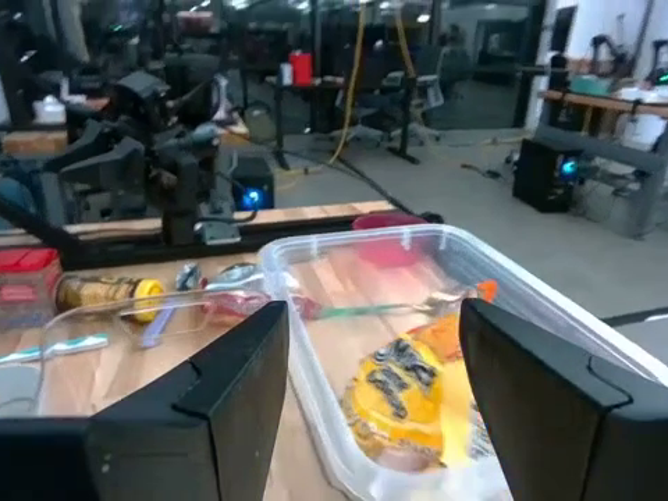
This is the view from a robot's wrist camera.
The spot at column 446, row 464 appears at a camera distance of 0.215 metres.
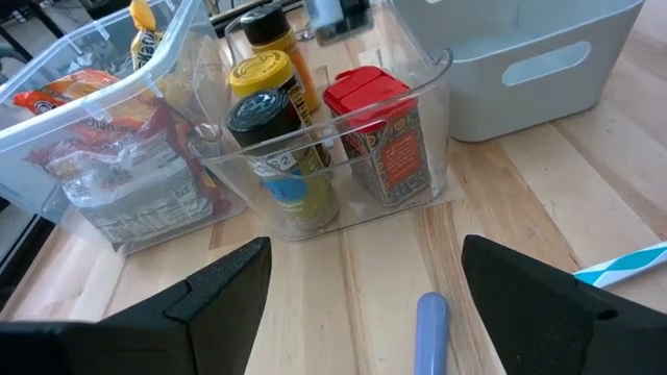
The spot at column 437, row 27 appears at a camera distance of 0.382 metres.
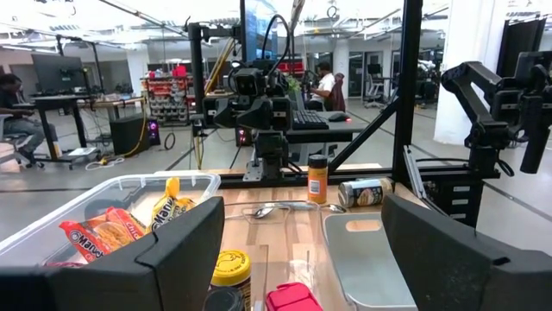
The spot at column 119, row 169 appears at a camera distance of 3.509 metres.
